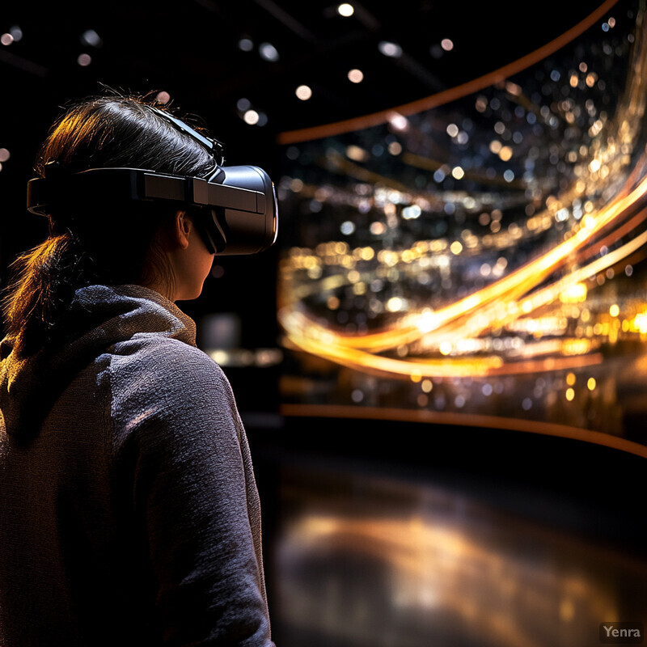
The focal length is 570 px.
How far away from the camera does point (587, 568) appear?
281 centimetres

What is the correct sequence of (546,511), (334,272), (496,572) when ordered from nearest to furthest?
(496,572), (546,511), (334,272)

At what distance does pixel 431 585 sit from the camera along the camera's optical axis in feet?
8.69

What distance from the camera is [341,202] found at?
624 centimetres

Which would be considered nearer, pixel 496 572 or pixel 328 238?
pixel 496 572

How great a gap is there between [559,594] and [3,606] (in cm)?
254

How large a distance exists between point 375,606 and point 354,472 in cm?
257

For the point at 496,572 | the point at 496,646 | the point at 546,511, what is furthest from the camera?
the point at 546,511

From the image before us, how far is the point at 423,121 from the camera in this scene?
5680 mm

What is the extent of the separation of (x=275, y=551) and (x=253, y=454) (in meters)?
2.39

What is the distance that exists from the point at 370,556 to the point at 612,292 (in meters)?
2.26

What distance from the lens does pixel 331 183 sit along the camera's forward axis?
20.7 feet

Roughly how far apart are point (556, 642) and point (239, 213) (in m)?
2.17

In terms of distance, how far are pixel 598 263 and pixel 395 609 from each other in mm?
2691

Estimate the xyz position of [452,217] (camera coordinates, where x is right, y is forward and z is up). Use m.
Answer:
(1.23, 5.46, 1.01)

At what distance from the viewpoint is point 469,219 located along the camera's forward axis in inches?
210

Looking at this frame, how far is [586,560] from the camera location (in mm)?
2930

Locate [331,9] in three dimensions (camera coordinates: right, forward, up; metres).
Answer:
(0.06, 4.39, 2.40)

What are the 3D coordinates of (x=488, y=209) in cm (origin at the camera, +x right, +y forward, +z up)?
(148, 516, 103)

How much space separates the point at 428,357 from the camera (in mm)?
5586

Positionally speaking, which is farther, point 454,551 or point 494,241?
point 494,241

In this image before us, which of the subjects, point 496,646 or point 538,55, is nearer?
point 496,646

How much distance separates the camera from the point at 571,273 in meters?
4.21
